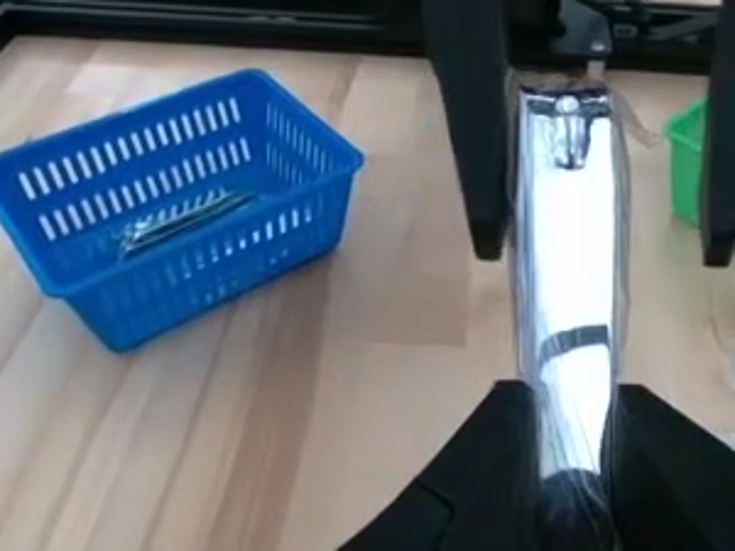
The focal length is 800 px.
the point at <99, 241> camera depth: 445 millimetres
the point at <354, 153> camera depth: 395 millimetres
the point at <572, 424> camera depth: 98 millimetres
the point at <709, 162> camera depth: 107 millimetres
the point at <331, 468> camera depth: 337 millimetres
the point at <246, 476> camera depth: 338 millimetres
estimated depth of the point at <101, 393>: 376 millimetres
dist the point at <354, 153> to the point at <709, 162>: 296 millimetres
